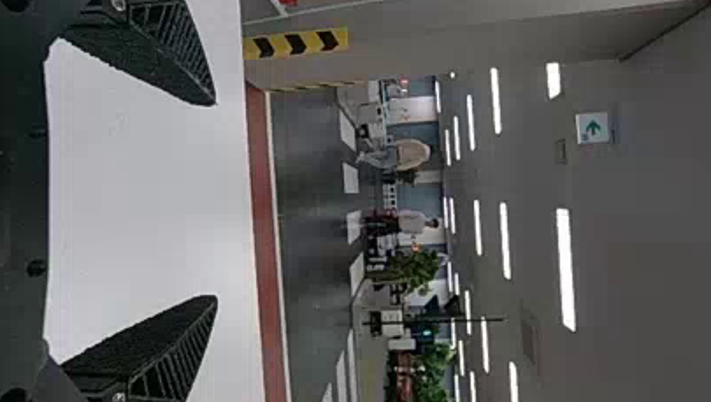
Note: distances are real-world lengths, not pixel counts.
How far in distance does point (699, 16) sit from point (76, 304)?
287.1 centimetres

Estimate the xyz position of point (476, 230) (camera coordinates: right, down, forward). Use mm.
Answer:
(2410, 592, 7504)

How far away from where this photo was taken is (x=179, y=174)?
0.636 metres

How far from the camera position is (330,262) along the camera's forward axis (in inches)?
221.25

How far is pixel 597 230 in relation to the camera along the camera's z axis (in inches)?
126.45

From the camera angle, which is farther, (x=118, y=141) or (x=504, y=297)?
(x=504, y=297)

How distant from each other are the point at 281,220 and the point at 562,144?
2.927 meters

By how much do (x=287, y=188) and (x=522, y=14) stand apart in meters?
2.770

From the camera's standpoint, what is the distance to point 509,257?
598.2 centimetres

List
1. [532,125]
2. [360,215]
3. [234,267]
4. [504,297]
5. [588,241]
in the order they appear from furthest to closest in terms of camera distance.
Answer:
[360,215], [504,297], [532,125], [588,241], [234,267]

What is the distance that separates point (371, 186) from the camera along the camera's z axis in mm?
8604

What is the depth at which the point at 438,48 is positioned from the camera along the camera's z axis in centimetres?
232.1

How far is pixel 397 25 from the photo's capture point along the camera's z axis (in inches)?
82.43

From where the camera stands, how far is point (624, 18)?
6.675 ft

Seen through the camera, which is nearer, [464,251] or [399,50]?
[399,50]

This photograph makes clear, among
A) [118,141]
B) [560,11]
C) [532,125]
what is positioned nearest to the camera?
[118,141]

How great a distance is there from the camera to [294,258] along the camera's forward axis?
4.110 meters

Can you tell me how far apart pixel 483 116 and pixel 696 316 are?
17.558ft

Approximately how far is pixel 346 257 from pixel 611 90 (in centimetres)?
468.9

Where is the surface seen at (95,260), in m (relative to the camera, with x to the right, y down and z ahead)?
(-0.313, 0.072, 0.466)

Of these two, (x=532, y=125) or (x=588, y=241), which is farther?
(x=532, y=125)

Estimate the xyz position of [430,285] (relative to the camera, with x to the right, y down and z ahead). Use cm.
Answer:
(157.6, 175.4, 790.7)

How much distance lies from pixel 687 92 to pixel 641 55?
51.2 cm
